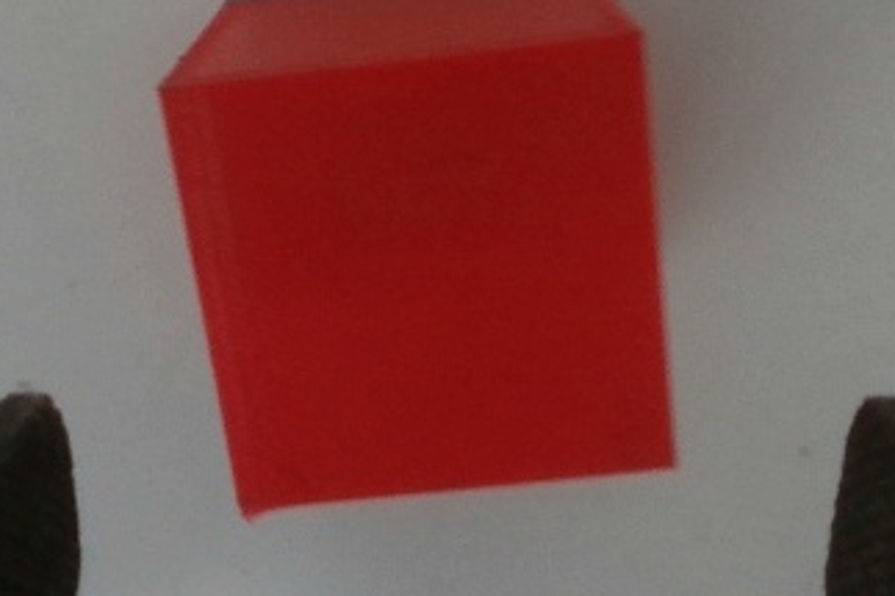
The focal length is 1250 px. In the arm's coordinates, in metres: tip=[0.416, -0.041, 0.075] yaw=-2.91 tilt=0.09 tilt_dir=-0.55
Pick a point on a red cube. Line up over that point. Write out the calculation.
Red cube: at (425, 264)
Going straight down, the gripper lands at: (456, 384)
Gap right in the picture: about -0.004 m
Gap up in the picture: about 0.014 m
Picture right, in the arm's axes = (cos(yaw), sin(yaw)) = (cos(-2.91), sin(-2.91)) = (-0.973, -0.230)
Picture up, in the arm's axes = (-sin(yaw), cos(yaw)) = (0.230, -0.973)
Move = gap right * picture right + gap up * picture up = -0.004 * (-0.973, -0.230) + 0.014 * (0.230, -0.973) = (0.007, -0.013) m
New position = tip + move = (0.416, -0.041) + (0.007, -0.013) = (0.423, -0.054) m
Length of the move = sqrt(0.007^2 + (-0.013)^2) = 0.015 m
Lined up before the move (within 0.02 m)? 0.015 < 0.02, so yes
